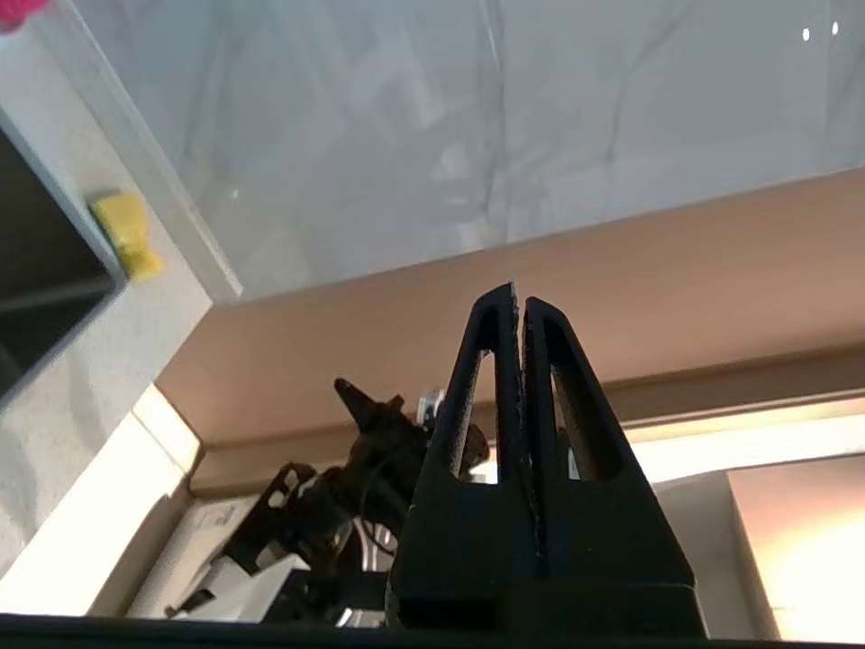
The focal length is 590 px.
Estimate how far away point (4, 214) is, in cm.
62.0
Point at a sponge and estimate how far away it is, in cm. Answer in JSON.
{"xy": [126, 235], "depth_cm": 68.5}
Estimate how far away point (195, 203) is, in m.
0.747
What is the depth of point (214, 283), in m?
0.797
